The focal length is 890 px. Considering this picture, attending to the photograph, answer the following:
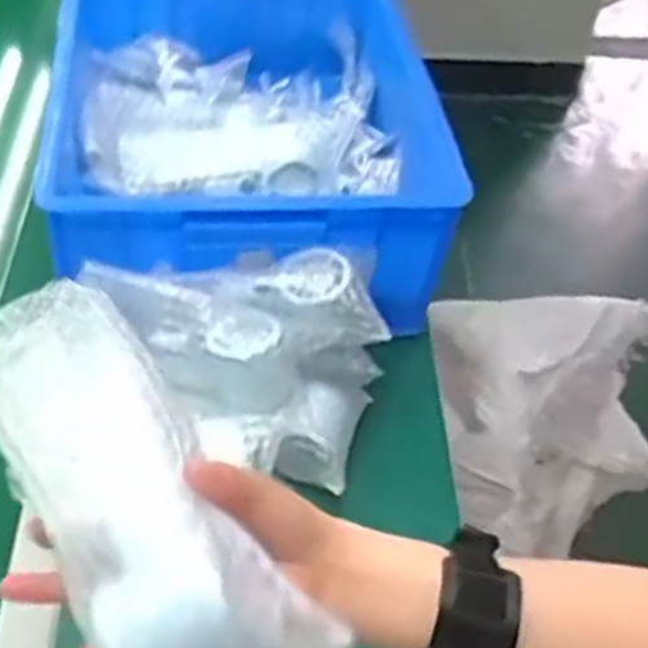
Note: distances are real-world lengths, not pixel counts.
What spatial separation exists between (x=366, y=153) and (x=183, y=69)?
26.5 cm

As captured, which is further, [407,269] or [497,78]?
[497,78]

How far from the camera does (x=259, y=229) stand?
2.334 feet

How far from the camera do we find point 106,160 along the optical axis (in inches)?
33.07

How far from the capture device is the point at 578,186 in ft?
8.155

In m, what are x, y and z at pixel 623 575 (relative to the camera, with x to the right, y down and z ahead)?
(0.135, 0.116, 0.436)

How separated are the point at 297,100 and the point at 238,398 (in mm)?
396

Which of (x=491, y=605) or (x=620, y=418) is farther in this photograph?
(x=620, y=418)

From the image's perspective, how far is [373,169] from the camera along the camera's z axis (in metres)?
0.895

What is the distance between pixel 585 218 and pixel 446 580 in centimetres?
220.5

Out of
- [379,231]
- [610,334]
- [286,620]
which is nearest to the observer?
[286,620]

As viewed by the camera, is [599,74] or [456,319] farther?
[599,74]

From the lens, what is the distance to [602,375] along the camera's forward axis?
1255 millimetres

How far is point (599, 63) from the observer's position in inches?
105.75

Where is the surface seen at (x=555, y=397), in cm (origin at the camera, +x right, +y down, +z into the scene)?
(29.6, 9.6, 122.4)

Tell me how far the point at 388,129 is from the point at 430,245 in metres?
0.218

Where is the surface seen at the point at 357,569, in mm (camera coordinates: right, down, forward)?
(14, 111, 411)

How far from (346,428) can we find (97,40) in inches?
24.49

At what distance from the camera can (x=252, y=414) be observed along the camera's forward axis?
0.675 metres

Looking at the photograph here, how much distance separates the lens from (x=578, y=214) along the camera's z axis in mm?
2501

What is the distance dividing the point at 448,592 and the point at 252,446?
260mm

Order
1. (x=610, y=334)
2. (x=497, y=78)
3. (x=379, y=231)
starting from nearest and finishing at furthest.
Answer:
(x=379, y=231), (x=610, y=334), (x=497, y=78)

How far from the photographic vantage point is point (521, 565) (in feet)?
1.462
